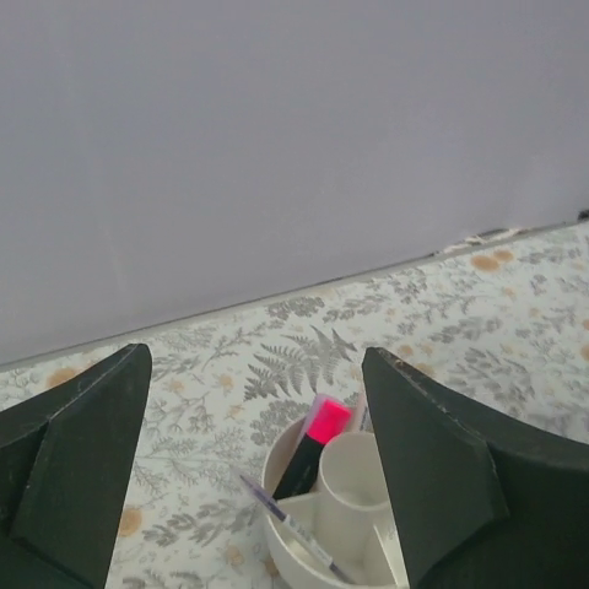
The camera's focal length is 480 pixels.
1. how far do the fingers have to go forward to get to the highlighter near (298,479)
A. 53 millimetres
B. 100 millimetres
A. 53 millimetres
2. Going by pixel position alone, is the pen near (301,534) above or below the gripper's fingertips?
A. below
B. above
A. below
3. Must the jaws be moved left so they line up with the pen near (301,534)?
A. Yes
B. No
B. No
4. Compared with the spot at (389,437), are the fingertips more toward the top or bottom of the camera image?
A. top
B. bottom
A. top
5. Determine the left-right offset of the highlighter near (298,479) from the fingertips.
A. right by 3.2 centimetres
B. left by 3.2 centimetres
A. right by 3.2 centimetres
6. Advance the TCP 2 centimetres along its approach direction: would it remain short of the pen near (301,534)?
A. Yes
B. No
B. No
